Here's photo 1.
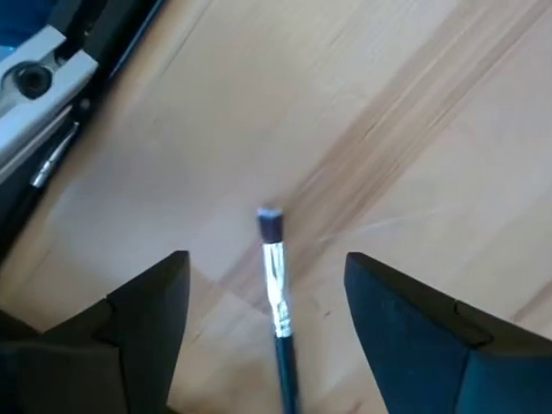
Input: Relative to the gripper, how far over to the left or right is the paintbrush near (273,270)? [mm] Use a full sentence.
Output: The left-right offset of the paintbrush near (273,270) with respect to the end effector is 3mm to the right.
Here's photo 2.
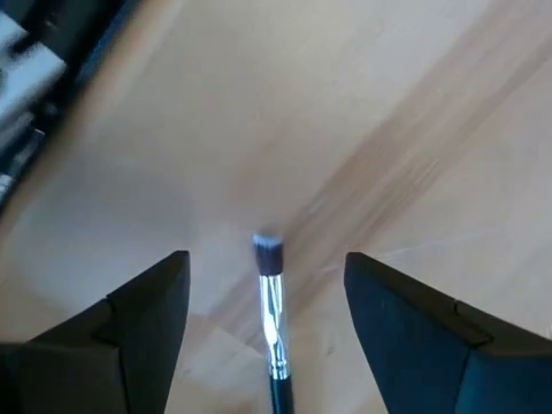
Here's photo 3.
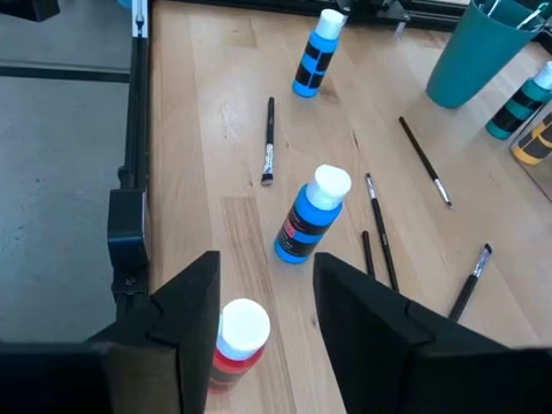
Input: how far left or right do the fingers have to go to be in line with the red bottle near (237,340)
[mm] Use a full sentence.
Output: The side offset from the fingertips to the red bottle near (237,340) works out to 10mm to the left.
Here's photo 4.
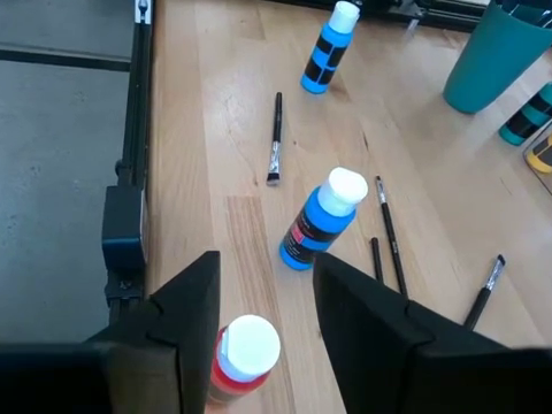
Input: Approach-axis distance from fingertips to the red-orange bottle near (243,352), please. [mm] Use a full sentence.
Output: Only counting the approach direction, the red-orange bottle near (243,352) is forward of the fingertip plane by 38mm.
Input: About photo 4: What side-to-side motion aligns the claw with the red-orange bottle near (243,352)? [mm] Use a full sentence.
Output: Relative to the jaws, the side-to-side position of the red-orange bottle near (243,352) is 8mm to the left.
